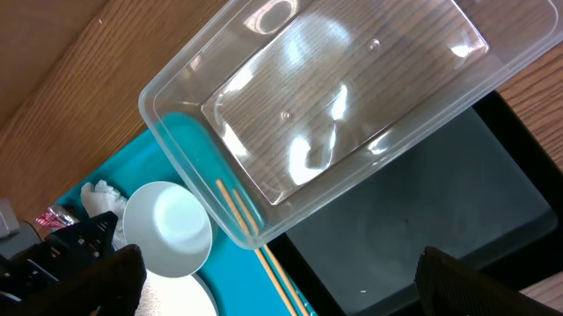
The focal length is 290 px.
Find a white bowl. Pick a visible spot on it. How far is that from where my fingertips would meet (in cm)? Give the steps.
Where the fingertips would meet: at (278, 261), depth: about 9.5 cm
White bowl: at (167, 223), depth: about 38.6 cm
Ahead = object depth - fingertip depth = 38.6 - 9.5 = 29.1 cm
Right of the fingertips: about -15.1 cm
Down from the fingertips: about 5.6 cm
Straight-line distance = sqrt(ahead^2 + right^2 + down^2) = sqrt(29.1^2 + (-15.1)^2 + 5.6^2) = 33.3 cm
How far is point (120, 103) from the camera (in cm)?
39.3
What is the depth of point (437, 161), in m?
0.305
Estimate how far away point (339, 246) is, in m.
0.341
